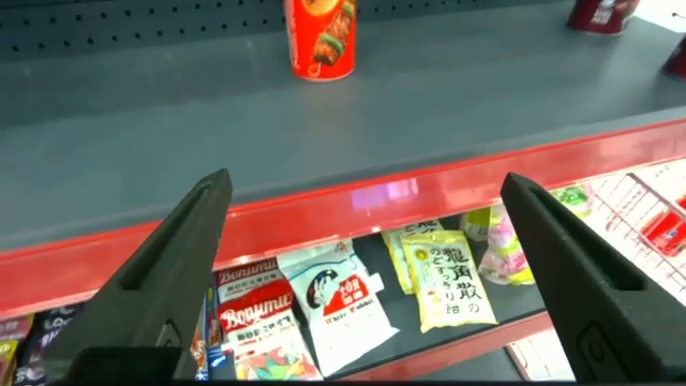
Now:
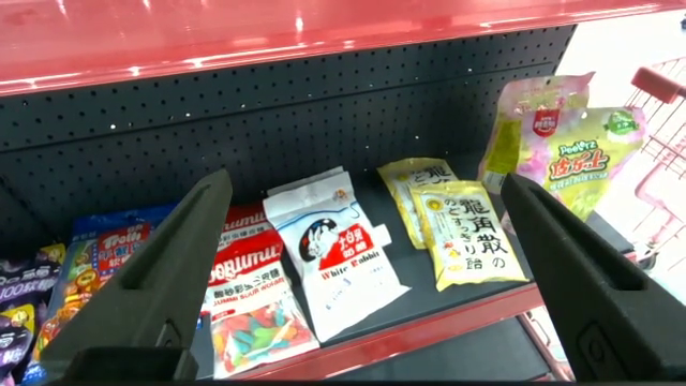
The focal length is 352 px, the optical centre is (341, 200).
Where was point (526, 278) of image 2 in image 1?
[497, 320]
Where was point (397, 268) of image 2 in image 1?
[388, 312]
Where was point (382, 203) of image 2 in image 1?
[377, 255]
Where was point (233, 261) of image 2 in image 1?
[252, 308]
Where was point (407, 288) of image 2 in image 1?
[397, 330]
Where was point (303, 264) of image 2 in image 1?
[310, 310]
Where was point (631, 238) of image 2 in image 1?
hidden
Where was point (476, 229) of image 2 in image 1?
[456, 277]
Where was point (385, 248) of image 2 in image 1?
[378, 294]
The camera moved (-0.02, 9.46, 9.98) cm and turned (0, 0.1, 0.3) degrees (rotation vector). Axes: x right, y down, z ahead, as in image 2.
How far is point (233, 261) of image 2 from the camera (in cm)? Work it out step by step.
Same point in image 1: (252, 308)
Lens distortion: small
With the camera's turn undone = (252, 308) rotated by (0, -0.1, -0.3) degrees = (252, 309)
Parallax in y = 309 − 261 = 48 px
Pixels from centre = 309 − 200 = 109 px
Depth = (focal length × move down − pixels from centre × move ahead) ÷ parallax = (352 × 9.46 − 109 × 9.98) ÷ 48 = (3329.92 − 1087.82) ÷ 48 = 2242.1 ÷ 48 = 46.7 cm
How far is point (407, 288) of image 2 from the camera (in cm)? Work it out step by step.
Same point in image 1: (397, 330)
Lens distortion: small
With the camera's turn undone = (397, 330) rotated by (0, -0.1, -0.3) degrees = (397, 330)
Parallax in y = 330 − 288 = 42 px
Pixels from centre = 330 − 200 = 130 px
Depth = (focal length × move down − pixels from centre × move ahead) ÷ parallax = (352 × 9.46 − 130 × 9.98) ÷ 42 = (3329.92 − 1297.4) ÷ 42 = 2032.52 ÷ 42 = 48.4 cm
